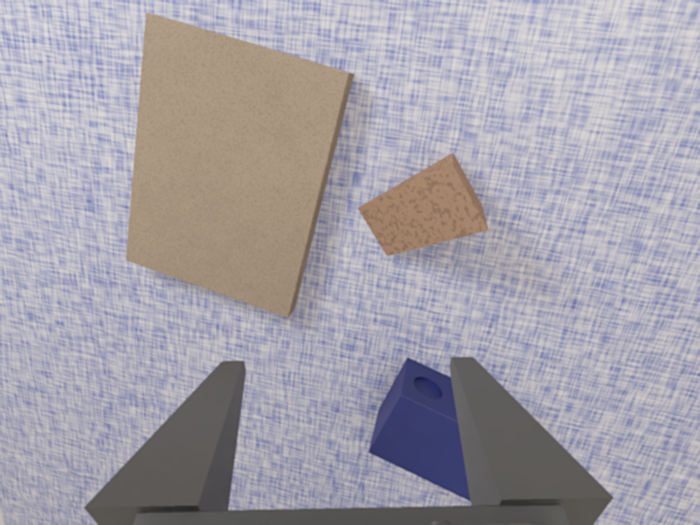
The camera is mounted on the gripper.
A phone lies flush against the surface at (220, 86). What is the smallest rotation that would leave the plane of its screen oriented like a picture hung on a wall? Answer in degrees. 90
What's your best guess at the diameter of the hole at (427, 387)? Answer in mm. 29
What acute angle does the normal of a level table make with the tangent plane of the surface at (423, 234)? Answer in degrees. 53
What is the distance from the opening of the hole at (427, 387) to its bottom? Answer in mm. 4
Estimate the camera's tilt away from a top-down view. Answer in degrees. 24
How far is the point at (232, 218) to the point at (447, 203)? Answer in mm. 197
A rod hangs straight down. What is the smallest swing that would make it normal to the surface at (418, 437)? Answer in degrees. 0
